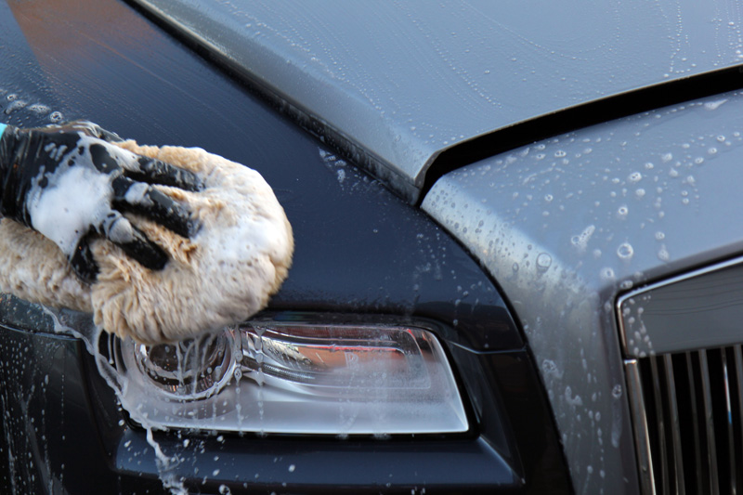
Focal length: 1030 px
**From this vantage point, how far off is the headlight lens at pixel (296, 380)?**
From the viewpoint of this photo, the headlight lens at pixel (296, 380) is 955 millimeters away.

